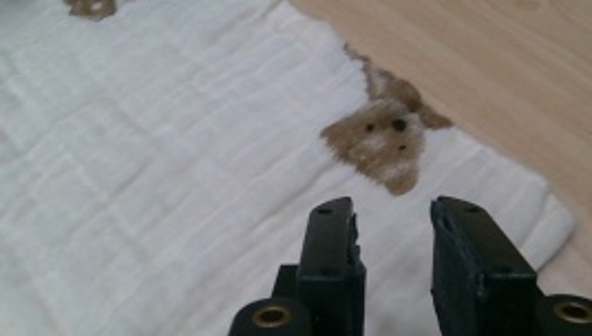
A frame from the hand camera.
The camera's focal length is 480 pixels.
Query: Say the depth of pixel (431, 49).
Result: 18.4cm
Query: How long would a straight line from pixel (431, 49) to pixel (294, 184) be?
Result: 7.7cm
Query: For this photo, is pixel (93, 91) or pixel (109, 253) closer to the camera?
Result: Pixel (109, 253)
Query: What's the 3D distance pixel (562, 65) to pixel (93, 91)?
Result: 17.8cm
